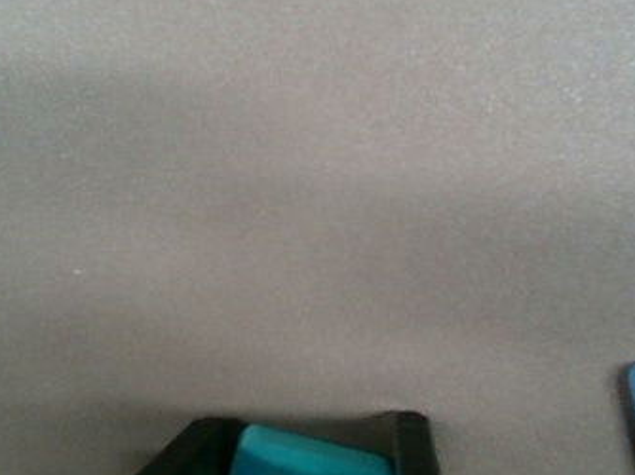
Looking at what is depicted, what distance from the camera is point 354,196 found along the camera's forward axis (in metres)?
0.147

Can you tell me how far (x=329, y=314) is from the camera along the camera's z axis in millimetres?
151

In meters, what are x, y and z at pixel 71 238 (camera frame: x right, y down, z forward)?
(-0.048, 0.000, 0.147)

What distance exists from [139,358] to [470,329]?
0.223 feet

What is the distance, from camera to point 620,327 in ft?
0.503

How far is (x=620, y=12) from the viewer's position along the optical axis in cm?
14.1

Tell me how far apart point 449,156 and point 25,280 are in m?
0.088

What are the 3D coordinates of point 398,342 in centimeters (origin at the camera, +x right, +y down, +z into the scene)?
(1.7, 2.2, 15.3)

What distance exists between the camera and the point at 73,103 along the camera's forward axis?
142 mm

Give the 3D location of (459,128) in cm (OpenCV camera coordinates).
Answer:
(2.8, -2.2, 14.5)

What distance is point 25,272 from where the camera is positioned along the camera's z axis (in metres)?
0.148

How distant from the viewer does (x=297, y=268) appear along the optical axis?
15.0 cm

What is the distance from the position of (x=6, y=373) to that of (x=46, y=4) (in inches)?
2.89

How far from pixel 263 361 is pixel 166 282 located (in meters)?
0.026

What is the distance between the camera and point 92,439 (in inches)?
6.12

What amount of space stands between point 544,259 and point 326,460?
60 millimetres

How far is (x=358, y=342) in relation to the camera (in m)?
0.153

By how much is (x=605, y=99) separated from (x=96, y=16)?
3.98 inches
